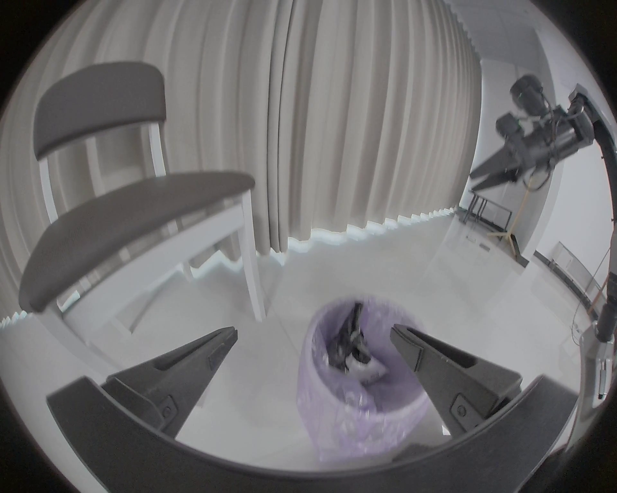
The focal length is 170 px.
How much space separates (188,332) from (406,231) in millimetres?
1048

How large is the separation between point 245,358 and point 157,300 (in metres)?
0.363

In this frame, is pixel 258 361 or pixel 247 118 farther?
pixel 247 118

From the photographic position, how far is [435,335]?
1.476 feet

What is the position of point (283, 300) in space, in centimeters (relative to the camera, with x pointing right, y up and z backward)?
(-7.4, -16.7, -50.6)

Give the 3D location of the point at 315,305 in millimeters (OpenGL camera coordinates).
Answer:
(24, -183, -506)

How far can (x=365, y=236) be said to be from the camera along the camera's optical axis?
75.8 centimetres

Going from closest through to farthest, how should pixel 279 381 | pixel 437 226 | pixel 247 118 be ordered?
pixel 279 381 < pixel 247 118 < pixel 437 226

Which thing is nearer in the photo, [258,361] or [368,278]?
[258,361]

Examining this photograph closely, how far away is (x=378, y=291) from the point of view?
561 mm

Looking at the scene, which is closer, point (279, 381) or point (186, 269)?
point (279, 381)

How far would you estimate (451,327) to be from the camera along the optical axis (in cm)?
46.1

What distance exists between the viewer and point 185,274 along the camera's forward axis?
0.513m

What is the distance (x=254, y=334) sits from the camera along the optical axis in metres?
0.422

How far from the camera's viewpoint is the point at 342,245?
2.292 ft

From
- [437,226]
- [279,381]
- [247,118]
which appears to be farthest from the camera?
[437,226]

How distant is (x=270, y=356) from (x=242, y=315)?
0.474ft

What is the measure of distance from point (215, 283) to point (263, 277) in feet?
0.553

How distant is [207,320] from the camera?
0.423m

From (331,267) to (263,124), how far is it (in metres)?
0.585

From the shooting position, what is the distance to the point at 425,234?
2.730ft

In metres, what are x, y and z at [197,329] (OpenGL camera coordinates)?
(-0.322, -0.240, -0.399)

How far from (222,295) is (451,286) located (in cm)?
93.2
